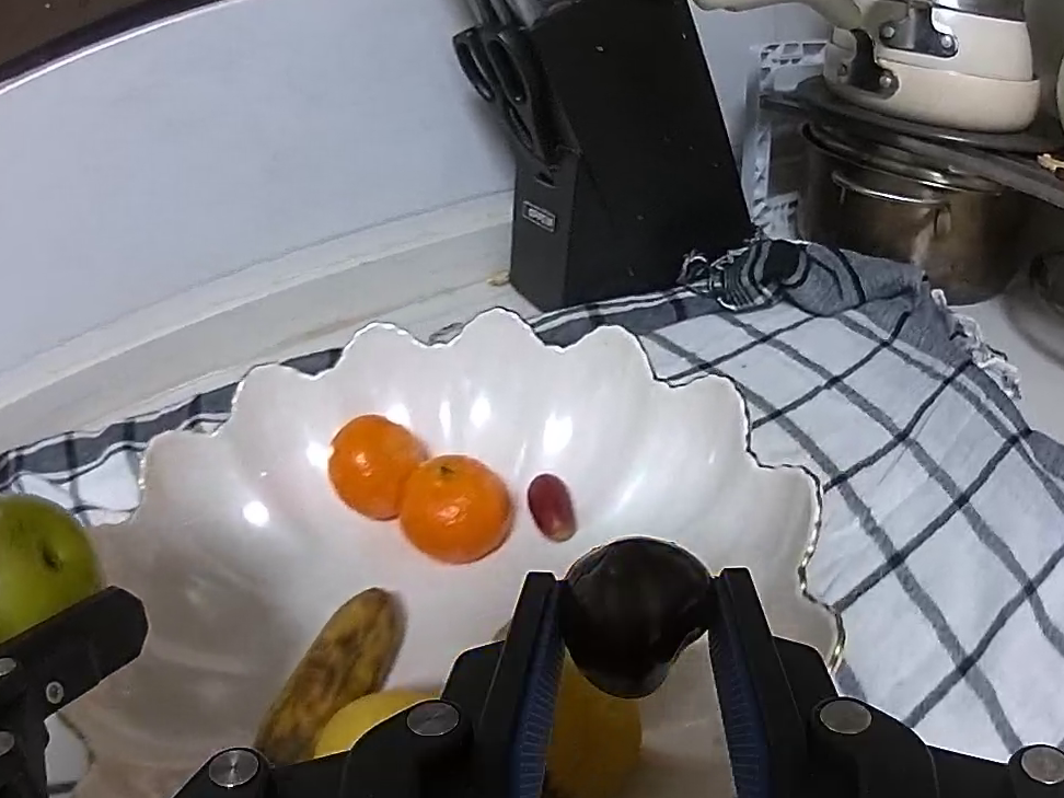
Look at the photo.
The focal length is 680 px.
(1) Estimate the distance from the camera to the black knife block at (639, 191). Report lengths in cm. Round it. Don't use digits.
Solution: Forty-one centimetres
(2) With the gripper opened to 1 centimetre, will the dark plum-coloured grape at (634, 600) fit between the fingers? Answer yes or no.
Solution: No
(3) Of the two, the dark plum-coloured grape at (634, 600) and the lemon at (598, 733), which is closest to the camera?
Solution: The dark plum-coloured grape
